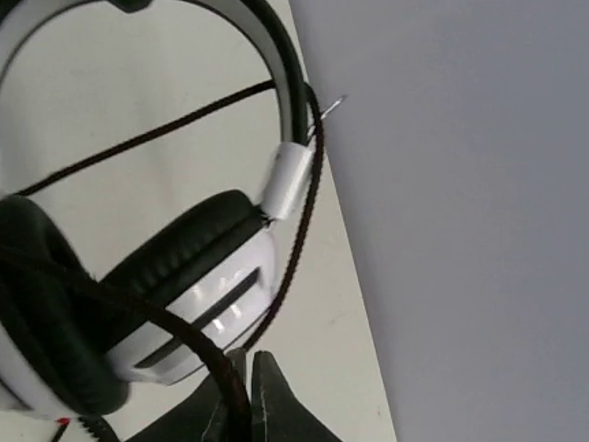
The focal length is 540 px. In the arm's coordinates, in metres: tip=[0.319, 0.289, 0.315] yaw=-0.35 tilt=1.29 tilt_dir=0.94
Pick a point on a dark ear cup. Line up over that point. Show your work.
Dark ear cup: at (38, 311)
Going straight down, the gripper lands at: (74, 393)
Offset right in the image: about -0.020 m
Offset up in the image: about 0.031 m
Image right, in the arm's axes = (cos(yaw), sin(yaw)) = (cos(-0.35), sin(-0.35)) = (0.939, -0.343)
Image up, in the arm's axes = (-sin(yaw), cos(yaw)) = (0.343, 0.939)
Move = offset right * image right + offset up * image up = -0.020 * (0.939, -0.343) + 0.031 * (0.343, 0.939) = (-0.008, 0.036) m
Target = tip + move = (0.319, 0.289) + (-0.008, 0.036) = (0.311, 0.325) m
Length of the move = sqrt((-0.008)^2 + 0.036^2) = 0.037 m
Already lined up (within 0.02 m)? 0.037 >= 0.02, so no
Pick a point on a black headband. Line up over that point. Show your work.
Black headband: at (17, 13)
Going straight down, the gripper lands at: (74, 393)
Offset right in the image: about -0.051 m
Offset up in the image: about 0.153 m
Image right, in the arm's axes = (cos(yaw), sin(yaw)) = (cos(-0.35), sin(-0.35)) = (0.939, -0.343)
Image up, in the arm's axes = (-sin(yaw), cos(yaw)) = (0.343, 0.939)
Move = offset right * image right + offset up * image up = -0.051 * (0.939, -0.343) + 0.153 * (0.343, 0.939) = (0.005, 0.161) m
Target = tip + move = (0.319, 0.289) + (0.005, 0.161) = (0.324, 0.450) m
Length of the move = sqrt(0.005^2 + 0.161^2) = 0.161 m
Already lined up (within 0.02 m)? 0.161 >= 0.02, so no
